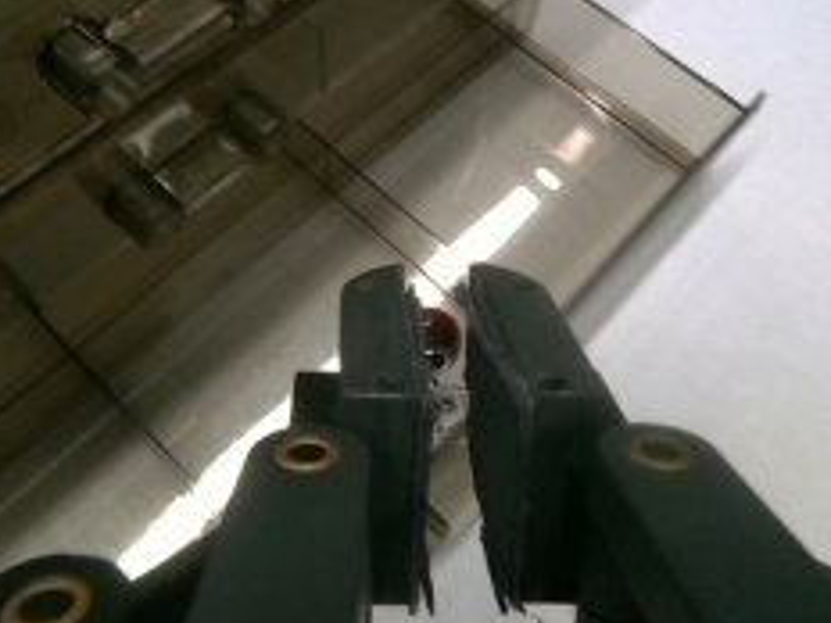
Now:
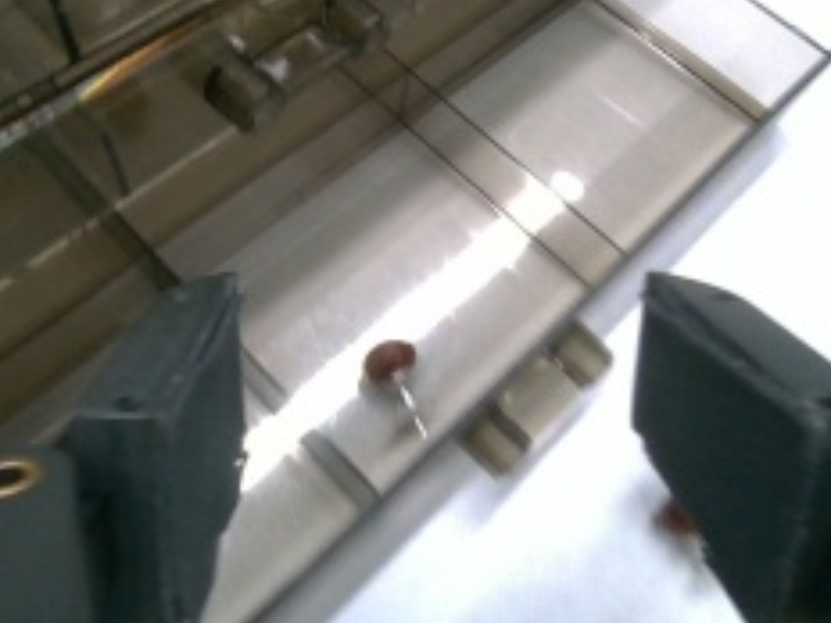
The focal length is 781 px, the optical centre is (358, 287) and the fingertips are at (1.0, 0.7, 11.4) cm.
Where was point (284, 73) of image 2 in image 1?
[176, 187]
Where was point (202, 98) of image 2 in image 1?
[102, 214]
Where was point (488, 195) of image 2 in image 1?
[411, 260]
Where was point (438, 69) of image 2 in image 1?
[362, 136]
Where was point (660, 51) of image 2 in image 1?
[589, 101]
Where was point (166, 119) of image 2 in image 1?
[67, 238]
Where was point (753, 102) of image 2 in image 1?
[682, 149]
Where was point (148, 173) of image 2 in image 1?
[59, 282]
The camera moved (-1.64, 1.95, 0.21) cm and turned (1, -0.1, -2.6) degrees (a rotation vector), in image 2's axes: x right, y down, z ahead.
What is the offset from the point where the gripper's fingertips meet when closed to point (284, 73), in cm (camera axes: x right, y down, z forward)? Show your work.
Match in image 1: (176, 187)
Lens distortion: small
Without the rotation = (176, 187) rotated by (-1, 0.1, 2.6) degrees = (182, 193)
Shift in y = 193 - 73 = 120 px
Pixels from centre = 193 - 287 = -94 px
Depth = (focal length * move down - pixels from centre * move ahead) / shift = (781 * 1.95 - (-94) * 0.21) / 120 = (1522.95 - (-19.74)) / 120 = 1542.69 / 120 = 12.9 cm
Right of the camera = (x - centre x) * depth / focal length = (284 - 358) * 12.9 / 781 = -1.2 cm
Down from the camera = (y - centre y) * depth / focal length = (73 - 287) * 12.9 / 781 = -3.5 cm
From the fingertips = (right, down, depth) - fingertips = (-1.2, -3.5, 12.9) - (1.0, 0.7, 11.4) = (-2.2, -4.2, 1.5) cm
Would closing now pinch that exact spot? no
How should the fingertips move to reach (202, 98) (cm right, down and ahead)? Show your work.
Match in image 1: (102, 214)
Lens distortion: small
Without the rotation = (102, 214) rotated by (-1, 0.1, 2.6) degrees = (107, 216)
Shift in y = 216 - 98 = 118 px
Pixels from centre = 216 - 287 = -71 px
Depth = (focal length * move down - pixels from centre * move ahead) / shift = (781 * 1.95 - (-71) * 0.21) / 118 = (1522.95 - (-14.91)) / 118 = 1537.86 / 118 = 13.0 cm
Right of the camera = (x - centre x) * depth / focal length = (202 - 358) * 13.0 / 781 = -2.6 cm
Down from the camera = (y - centre y) * depth / focal length = (98 - 287) * 13.0 / 781 = -3.1 cm
From the fingertips = (right, down, depth) - fingertips = (-2.6, -3.1, 13.0) - (1.0, 0.7, 11.4) = (-3.6, -3.8, 1.6) cm
Would closing now pinch that exact spot? no
